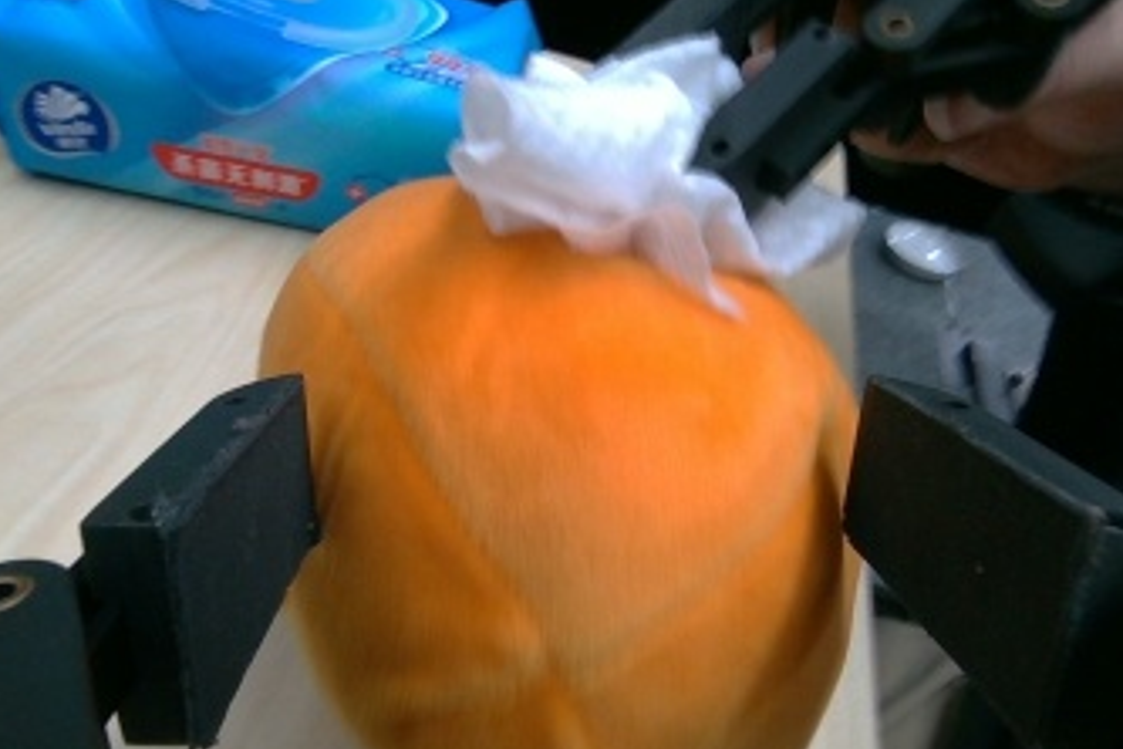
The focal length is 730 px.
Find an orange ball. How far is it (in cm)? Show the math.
Pixel: (561, 521)
Edge pixels: (315, 475), (848, 475)
Apparent size = 848 - 315 = 533 px
Actual size ≈ 7.1 cm
Depth = focal length · actual size / apparent size = 730 · 7.1 / 533 = 9.7 cm
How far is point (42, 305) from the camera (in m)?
0.242
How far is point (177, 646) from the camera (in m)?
0.063
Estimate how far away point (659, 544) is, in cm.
9.4
